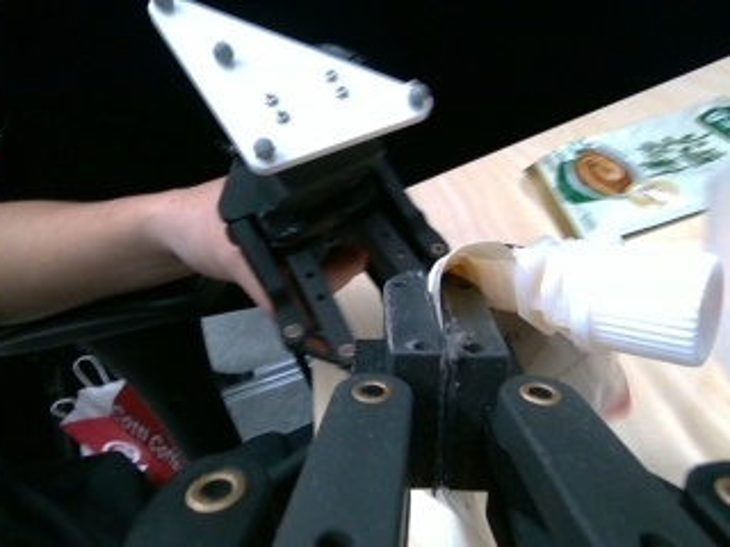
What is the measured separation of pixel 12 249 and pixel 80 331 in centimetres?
7.3

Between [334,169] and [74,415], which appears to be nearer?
[334,169]

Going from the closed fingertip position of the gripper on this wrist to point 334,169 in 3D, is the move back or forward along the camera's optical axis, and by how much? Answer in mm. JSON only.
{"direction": "forward", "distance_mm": 67}

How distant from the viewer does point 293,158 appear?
14.8cm

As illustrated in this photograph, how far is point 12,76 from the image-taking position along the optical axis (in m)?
0.885

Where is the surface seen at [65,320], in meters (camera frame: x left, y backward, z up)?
(0.221, -0.370, -0.035)

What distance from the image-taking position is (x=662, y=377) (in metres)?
0.228

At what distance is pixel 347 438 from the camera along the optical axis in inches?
2.40

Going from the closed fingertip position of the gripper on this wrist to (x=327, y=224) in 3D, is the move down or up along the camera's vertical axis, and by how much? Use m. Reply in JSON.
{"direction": "up", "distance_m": 0.027}

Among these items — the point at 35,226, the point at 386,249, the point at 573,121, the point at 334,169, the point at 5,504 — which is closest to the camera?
the point at 334,169

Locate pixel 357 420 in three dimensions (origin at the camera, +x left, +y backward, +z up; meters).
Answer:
(0.001, -0.065, -0.019)

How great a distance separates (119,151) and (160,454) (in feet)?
2.082

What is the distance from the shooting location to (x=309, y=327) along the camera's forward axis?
0.199m

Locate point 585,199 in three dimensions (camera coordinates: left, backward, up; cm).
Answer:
(-15.2, -33.8, 5.1)

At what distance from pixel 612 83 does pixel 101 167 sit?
1015 mm

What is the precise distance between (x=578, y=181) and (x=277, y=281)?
0.825 ft

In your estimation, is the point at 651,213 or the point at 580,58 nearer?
the point at 651,213

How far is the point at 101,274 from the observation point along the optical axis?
0.328 metres

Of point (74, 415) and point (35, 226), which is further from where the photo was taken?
point (74, 415)

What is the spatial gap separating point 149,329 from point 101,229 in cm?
9.9

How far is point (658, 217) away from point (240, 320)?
131.4 cm

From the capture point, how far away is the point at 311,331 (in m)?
0.199

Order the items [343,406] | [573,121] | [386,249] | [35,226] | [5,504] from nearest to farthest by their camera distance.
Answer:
[343,406], [386,249], [5,504], [35,226], [573,121]

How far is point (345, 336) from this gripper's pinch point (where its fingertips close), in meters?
0.086

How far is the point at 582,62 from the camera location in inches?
36.13

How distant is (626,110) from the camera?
44.0 centimetres

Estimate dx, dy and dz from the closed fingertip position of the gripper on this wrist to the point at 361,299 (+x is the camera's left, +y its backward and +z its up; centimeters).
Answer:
(1.4, -24.8, -1.2)
